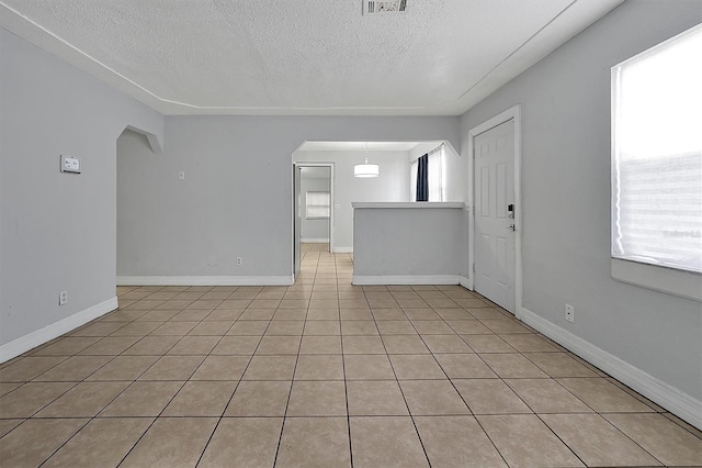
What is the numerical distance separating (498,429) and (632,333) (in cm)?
112

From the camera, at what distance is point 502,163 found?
12.1 feet

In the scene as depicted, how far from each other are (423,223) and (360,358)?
289cm

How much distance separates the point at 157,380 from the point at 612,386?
2.82 metres

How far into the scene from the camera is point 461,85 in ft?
12.0

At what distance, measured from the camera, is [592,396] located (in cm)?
197

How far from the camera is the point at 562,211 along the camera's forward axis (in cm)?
271

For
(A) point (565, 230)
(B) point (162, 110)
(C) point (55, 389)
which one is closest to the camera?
(C) point (55, 389)

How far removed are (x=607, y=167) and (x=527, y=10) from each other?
1172 millimetres

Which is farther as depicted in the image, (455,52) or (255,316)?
(255,316)

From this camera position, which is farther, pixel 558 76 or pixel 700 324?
pixel 558 76

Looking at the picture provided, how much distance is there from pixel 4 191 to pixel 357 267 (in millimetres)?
3698

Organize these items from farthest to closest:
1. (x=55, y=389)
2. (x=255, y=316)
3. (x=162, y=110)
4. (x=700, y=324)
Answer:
(x=162, y=110), (x=255, y=316), (x=55, y=389), (x=700, y=324)

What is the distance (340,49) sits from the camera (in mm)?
2848

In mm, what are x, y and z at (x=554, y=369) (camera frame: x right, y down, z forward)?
(1373, 914, 2299)

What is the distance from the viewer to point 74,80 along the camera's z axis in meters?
3.11

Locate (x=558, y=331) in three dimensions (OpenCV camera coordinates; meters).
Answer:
(1.68, 0.78, 2.75)

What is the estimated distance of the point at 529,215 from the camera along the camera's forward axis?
3160mm

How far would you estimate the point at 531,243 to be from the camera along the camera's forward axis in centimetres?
314

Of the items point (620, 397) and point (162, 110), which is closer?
point (620, 397)

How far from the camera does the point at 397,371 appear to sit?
2.27 m

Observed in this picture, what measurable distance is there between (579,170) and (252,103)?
11.8 feet

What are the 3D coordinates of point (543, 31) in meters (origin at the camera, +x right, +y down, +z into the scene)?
(1.42, -1.50, 2.52)
